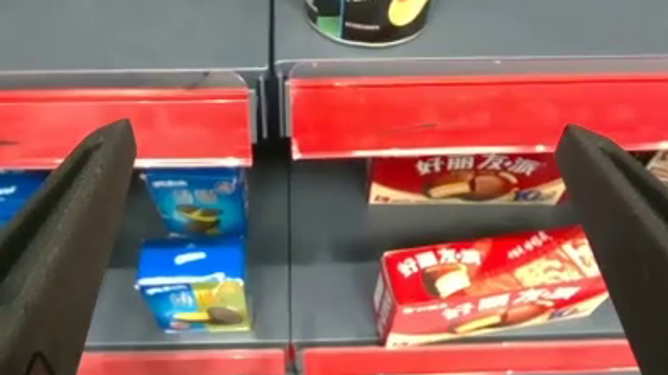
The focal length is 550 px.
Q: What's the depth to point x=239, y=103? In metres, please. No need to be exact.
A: 0.27 m
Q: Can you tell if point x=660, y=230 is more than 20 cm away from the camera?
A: No
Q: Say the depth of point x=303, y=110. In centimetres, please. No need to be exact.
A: 28 cm
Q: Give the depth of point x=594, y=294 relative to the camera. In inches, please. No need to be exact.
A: 23 in
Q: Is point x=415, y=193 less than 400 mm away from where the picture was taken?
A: No
